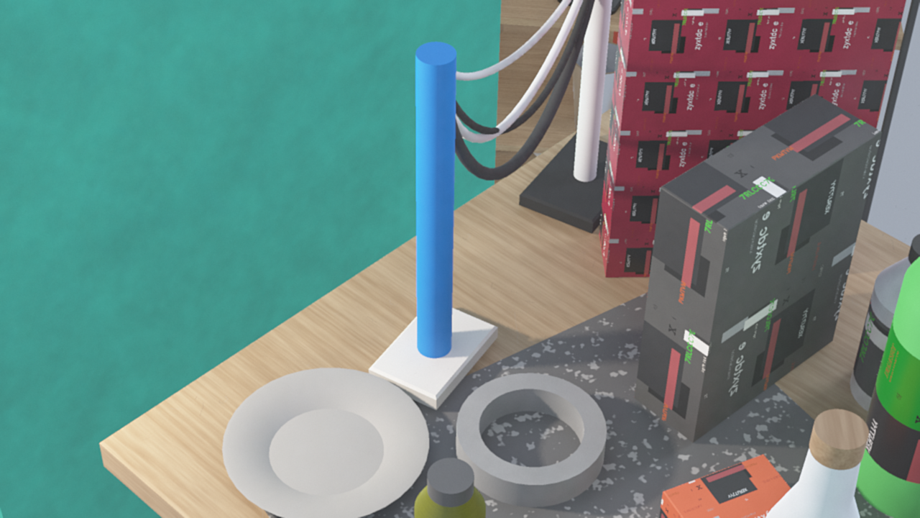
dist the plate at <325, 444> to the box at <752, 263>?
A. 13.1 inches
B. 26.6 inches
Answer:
A
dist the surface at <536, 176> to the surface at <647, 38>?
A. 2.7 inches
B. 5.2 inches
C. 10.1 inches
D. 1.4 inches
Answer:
C
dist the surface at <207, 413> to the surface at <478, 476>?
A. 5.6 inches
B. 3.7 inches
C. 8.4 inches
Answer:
C
